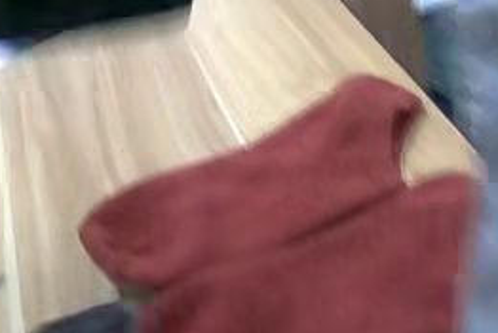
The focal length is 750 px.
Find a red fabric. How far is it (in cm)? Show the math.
Location: (240, 204)
Edges: (103, 268), (418, 112)
Span in pixels = sqrt((418 - 103)^2 + (268 - 112)^2) = 352 px
Real span: about 19.0 cm
Distance from the camera = focal length * real span / span in pixels = 750 * 19.0 / 352 = 40.5 cm
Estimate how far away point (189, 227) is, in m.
0.387
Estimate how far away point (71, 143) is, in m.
0.475
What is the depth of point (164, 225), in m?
0.389
